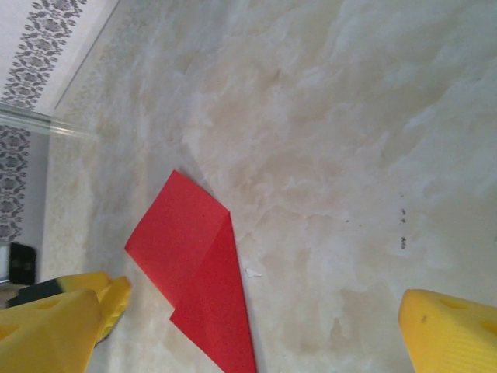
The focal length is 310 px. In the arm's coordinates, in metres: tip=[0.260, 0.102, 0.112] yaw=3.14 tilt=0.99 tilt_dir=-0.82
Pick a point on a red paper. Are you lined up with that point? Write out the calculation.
Red paper: at (182, 244)
Where the gripper would land, going straight down: (386, 282)
Offset right in the image: about -0.183 m
Offset up in the image: about 0.025 m
Image right, in the arm's axes = (cos(yaw), sin(yaw)) = (cos(3.14), sin(3.14)) = (-1.000, 0.002)
Image up, in the arm's axes = (-sin(yaw), cos(yaw)) = (-0.002, -1.000)
Move = offset right * image right + offset up * image up = -0.183 * (-1.000, 0.002) + 0.025 * (-0.002, -1.000) = (0.183, -0.025) m
Goal = tip + move = (0.260, 0.102) + (0.183, -0.025) = (0.443, 0.077) m
Distance to move = sqrt(0.183^2 + (-0.025)^2) = 0.185 m
Lined up (within 0.02 m)? 0.185 >= 0.02, so no
